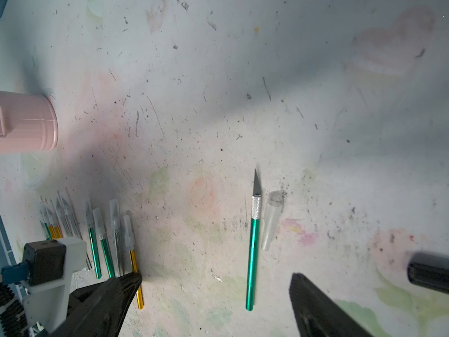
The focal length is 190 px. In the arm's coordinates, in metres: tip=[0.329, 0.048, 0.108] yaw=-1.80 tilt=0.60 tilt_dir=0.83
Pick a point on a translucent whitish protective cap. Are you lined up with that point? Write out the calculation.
Translucent whitish protective cap: pixel (274, 204)
Going straight down, the gripper lands at: (255, 217)
Error right in the image ≈ 0.015 m
Error up in the image ≈ 0.014 m
Image right, in the arm's axes = (cos(yaw), sin(yaw)) = (cos(-1.80), sin(-1.80)) = (-0.227, -0.974)
Image up, in the arm's axes = (-sin(yaw), cos(yaw)) = (0.974, -0.227)
Move = error right × image right + error up × image up = 0.015 × (-0.227, -0.974) + 0.014 × (0.974, -0.227) = (0.010, -0.018) m
Target = tip + move = (0.329, 0.048) + (0.010, -0.018) = (0.339, 0.030) m
Distance to move = √(0.010² + (-0.018)²) = 0.021 m
Lined up (within 0.02 m)? 0.021 ≥ 0.02, so no
